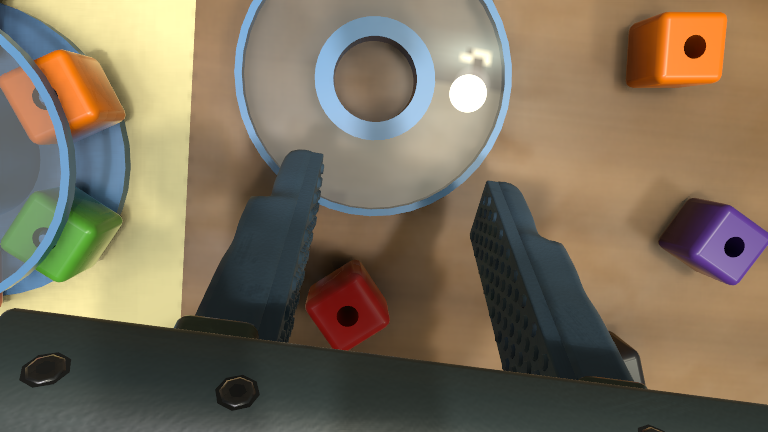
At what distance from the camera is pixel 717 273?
190 mm

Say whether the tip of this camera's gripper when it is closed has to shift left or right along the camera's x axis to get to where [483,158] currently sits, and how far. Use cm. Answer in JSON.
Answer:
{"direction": "right", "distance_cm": 3.2}

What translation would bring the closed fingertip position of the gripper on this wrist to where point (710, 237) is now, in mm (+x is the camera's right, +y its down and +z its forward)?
(114, 14, 34)

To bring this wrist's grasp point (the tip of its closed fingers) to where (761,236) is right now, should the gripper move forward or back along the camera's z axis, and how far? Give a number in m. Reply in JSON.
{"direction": "forward", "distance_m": 0.035}

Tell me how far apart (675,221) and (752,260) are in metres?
0.029

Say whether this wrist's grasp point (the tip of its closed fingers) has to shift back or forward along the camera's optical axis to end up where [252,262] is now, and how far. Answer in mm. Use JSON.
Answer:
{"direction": "back", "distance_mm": 55}

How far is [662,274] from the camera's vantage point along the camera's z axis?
214 mm

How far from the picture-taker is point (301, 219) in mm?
114

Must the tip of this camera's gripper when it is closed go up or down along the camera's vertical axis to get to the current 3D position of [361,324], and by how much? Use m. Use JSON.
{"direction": "down", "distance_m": 0.045}

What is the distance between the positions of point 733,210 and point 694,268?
31 millimetres

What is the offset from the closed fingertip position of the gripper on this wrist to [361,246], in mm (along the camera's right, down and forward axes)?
(-14, 18, 52)

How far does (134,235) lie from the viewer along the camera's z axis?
198mm

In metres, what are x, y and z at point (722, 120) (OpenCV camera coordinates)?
(0.135, -0.038, 0.204)

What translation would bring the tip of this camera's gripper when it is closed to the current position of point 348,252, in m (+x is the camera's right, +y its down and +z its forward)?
(-0.019, 0.021, 0.052)

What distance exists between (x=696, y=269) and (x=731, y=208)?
1.21 inches

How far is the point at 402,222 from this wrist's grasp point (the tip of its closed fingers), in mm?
52

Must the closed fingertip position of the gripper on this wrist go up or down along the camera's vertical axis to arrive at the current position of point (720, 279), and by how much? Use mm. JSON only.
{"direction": "down", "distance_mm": 30}

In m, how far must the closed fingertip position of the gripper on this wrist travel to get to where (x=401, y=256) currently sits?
0.058

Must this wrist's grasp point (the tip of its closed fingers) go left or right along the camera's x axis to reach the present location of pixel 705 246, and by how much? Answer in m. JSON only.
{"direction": "right", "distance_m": 0.113}

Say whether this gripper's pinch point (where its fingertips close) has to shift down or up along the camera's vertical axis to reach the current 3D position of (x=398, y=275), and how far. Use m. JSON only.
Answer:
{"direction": "down", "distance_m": 0.030}
